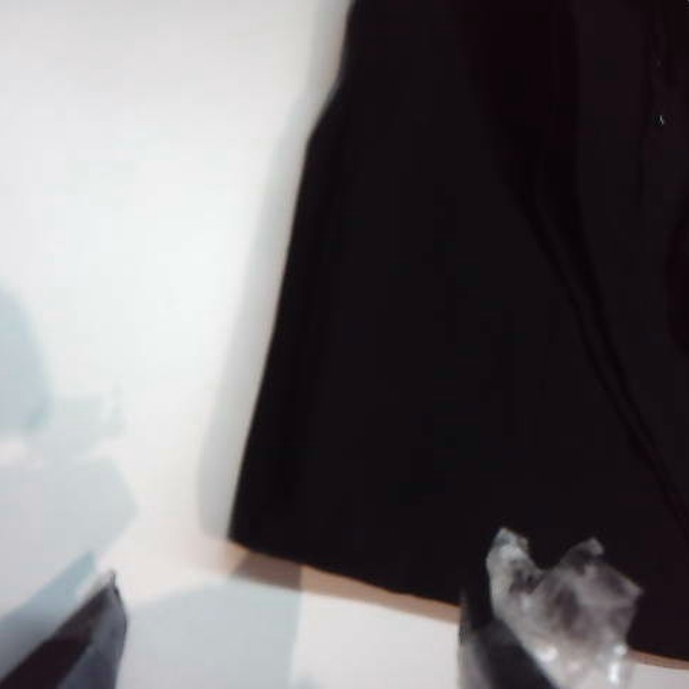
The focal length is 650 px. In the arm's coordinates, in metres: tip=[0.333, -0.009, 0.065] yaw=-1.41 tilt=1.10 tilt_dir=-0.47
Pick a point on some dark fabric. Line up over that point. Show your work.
Dark fabric: pixel (505, 348)
Spot straight below the gripper: (142, 590)
Error right in the picture ~ 0.132 m
Error up in the picture ~ 0.078 m
Picture right, in the arm's axes = (cos(yaw), sin(yaw)) = (cos(-1.41), sin(-1.41)) = (0.160, -0.987)
Picture up, in the arm's axes = (-sin(yaw), cos(yaw)) = (0.987, 0.160)
Move = error right * picture right + error up * picture up = 0.132 * (0.160, -0.987) + 0.078 * (0.987, 0.160) = (0.098, -0.118) m
New position = tip + move = (0.333, -0.009) + (0.098, -0.118) = (0.431, -0.127) m
Distance to move = sqrt(0.098**2 + (-0.118)**2) = 0.153 m
Lined up before moving (within 0.02 m)? 0.153 >= 0.02, so no
